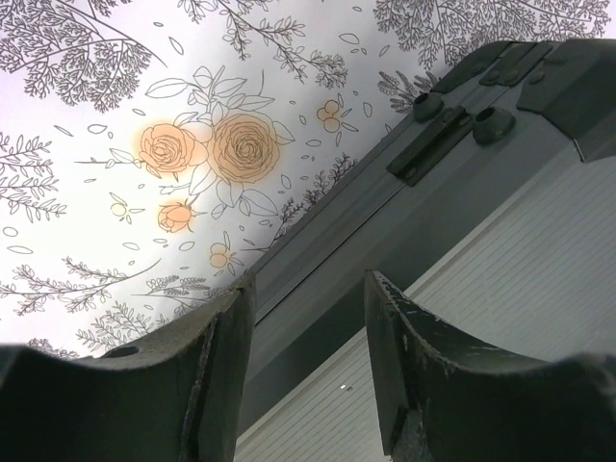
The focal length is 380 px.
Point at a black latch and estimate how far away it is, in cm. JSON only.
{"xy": [452, 125], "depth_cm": 17.3}
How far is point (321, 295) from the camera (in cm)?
16.6
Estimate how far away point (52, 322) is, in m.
0.227
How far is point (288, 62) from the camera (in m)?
0.195
